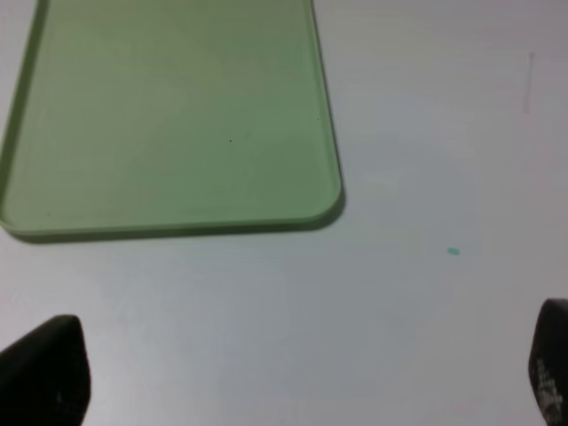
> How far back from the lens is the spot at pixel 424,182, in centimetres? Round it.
42 cm or so.
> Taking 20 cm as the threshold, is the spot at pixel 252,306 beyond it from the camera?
yes
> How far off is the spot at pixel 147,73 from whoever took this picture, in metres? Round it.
Roughly 0.47 m from the viewpoint.
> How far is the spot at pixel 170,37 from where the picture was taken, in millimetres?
That's 493 mm.
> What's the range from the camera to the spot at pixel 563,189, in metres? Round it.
Around 0.41 m.
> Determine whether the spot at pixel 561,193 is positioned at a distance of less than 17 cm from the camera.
no
